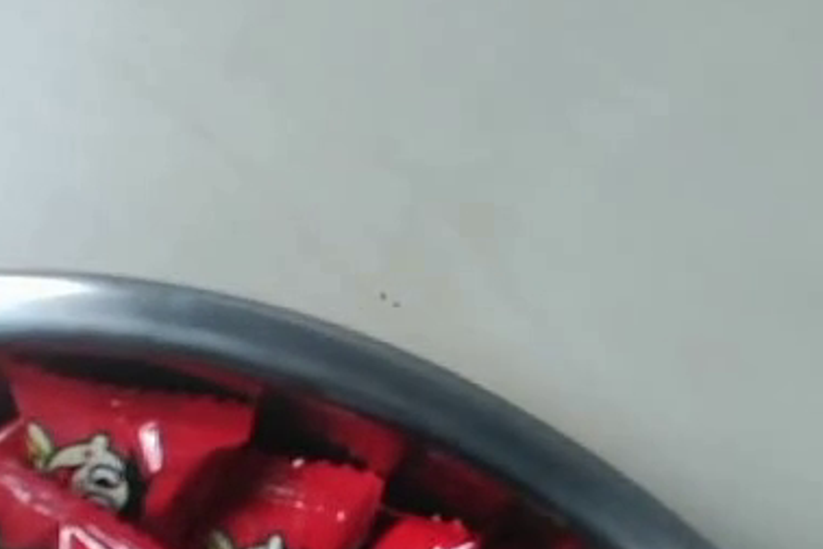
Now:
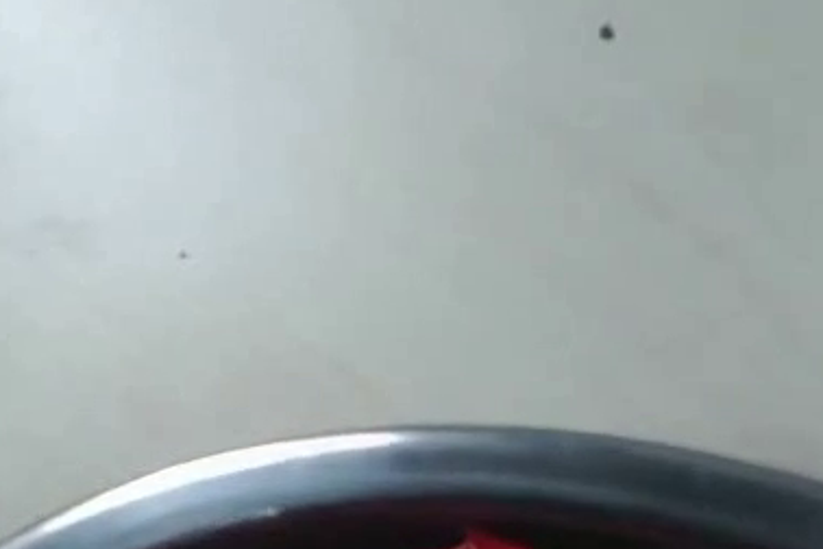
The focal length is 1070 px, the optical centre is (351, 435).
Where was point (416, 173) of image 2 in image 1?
[1, 99]
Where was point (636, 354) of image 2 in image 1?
[193, 255]
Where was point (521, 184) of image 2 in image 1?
[93, 110]
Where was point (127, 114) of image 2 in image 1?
out of view
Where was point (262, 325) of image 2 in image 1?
out of view
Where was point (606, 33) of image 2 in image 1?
out of view
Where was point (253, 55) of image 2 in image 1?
out of view
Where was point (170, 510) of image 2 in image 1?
out of view
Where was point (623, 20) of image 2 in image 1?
out of view
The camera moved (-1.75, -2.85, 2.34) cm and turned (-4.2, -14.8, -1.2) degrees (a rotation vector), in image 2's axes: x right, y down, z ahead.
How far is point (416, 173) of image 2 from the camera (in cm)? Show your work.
Same point in image 1: (1, 99)
Lens distortion: small
With the camera's turn undone = (1, 99) rotated by (4.2, 14.8, 1.2) degrees = (292, 25)
Parallax in y = 25 − 173 = -148 px
Pixels from centre = 25 − 435 = -410 px
Depth = (focal length × move down − pixels from centre × move ahead) / parallax = (1070 × (-2.85) − (-410) × 2.34) / (-148) = (-3049.5 − (-959.4)) / (-148) = -2090.1 / (-148) = 14.1 cm
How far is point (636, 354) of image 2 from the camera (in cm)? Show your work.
Same point in image 1: (193, 255)
Lens distortion: small
With the camera's turn undone = (193, 255) rotated by (4.2, 14.8, 1.2) degrees = (476, 173)
Parallax in y = 173 − 354 = -181 px
Pixels from centre = 173 − 435 = -262 px
Depth = (focal length × move down − pixels from centre × move ahead) / parallax = (1070 × (-2.85) − (-262) × 2.34) / (-181) = (-3049.5 − (-613.08)) / (-181) = -2436.42 / (-181) = 13.5 cm
